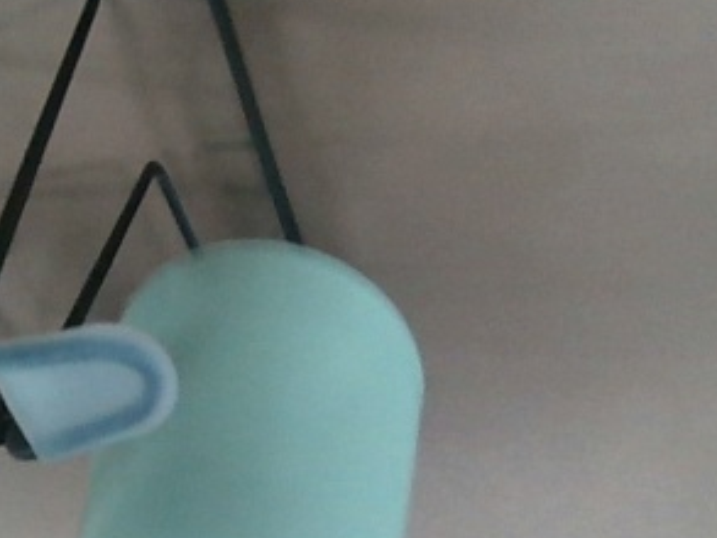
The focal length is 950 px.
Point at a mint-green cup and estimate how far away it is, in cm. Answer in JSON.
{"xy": [245, 526], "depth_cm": 17.0}
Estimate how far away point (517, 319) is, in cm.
30.6
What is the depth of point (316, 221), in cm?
28.6
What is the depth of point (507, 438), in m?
0.34
